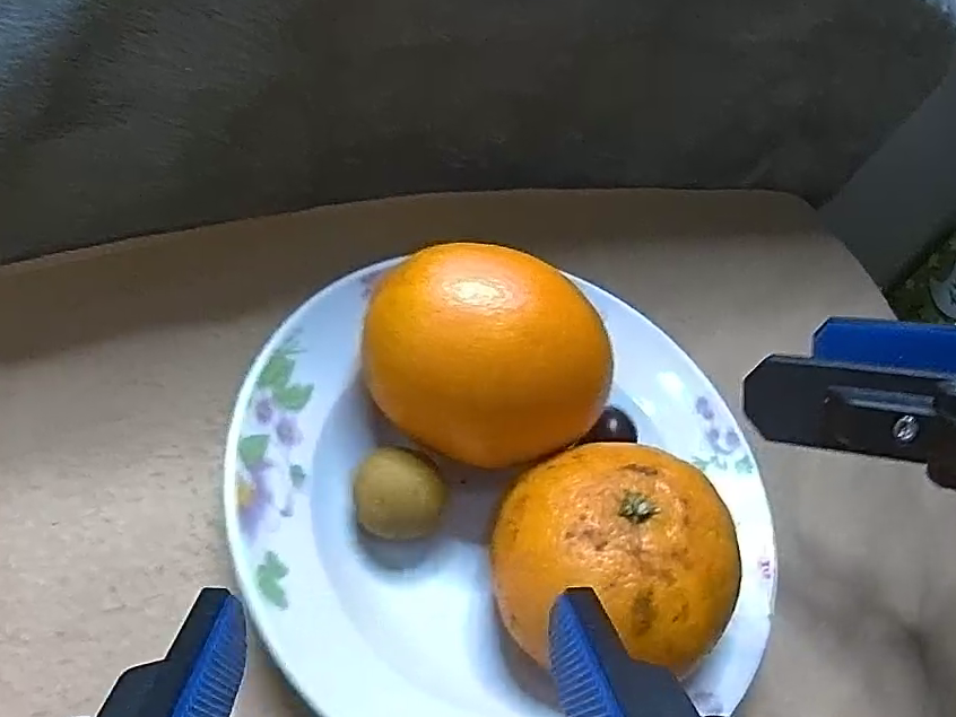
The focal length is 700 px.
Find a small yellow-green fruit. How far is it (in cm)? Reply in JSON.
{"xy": [399, 491], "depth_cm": 18.4}
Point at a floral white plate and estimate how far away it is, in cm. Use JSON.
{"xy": [390, 690], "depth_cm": 16.3}
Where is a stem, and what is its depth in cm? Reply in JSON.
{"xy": [637, 508], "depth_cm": 16.1}
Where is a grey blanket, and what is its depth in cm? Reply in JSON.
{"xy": [184, 11], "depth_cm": 14.3}
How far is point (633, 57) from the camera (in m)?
0.23
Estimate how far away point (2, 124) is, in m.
0.14
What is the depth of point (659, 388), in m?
0.23
